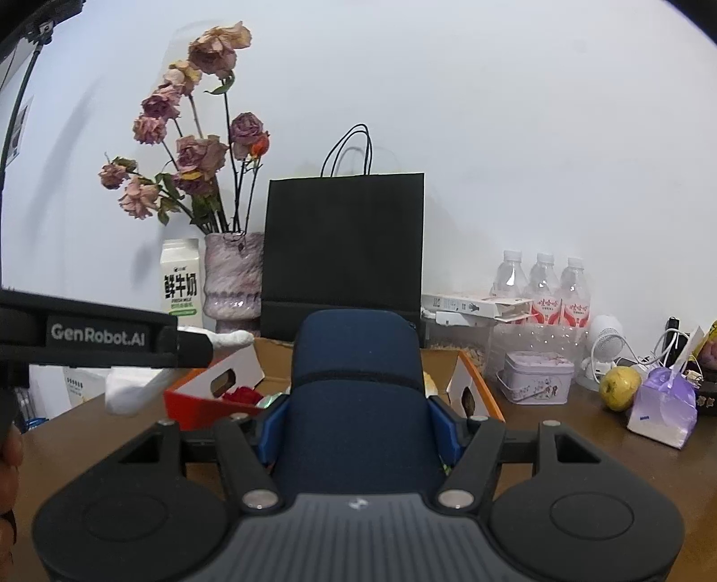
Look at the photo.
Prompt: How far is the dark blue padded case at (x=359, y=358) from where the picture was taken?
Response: 0.141 m

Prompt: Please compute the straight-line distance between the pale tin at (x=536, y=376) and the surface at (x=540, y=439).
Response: 0.418 m

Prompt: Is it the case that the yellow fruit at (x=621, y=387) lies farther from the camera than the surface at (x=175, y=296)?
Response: no

